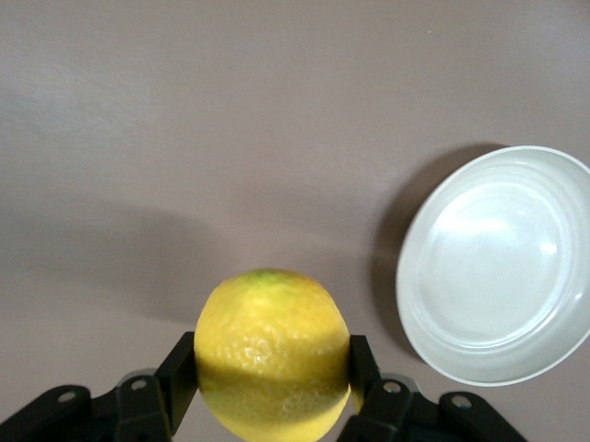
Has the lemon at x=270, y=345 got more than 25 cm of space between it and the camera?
no
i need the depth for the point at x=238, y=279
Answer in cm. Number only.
14.9
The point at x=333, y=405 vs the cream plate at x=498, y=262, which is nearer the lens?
point at x=333, y=405
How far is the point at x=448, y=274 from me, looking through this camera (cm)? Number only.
29.3
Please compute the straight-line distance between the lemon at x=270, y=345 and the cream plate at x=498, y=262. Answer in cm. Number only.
24.7
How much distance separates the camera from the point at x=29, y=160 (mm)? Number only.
236
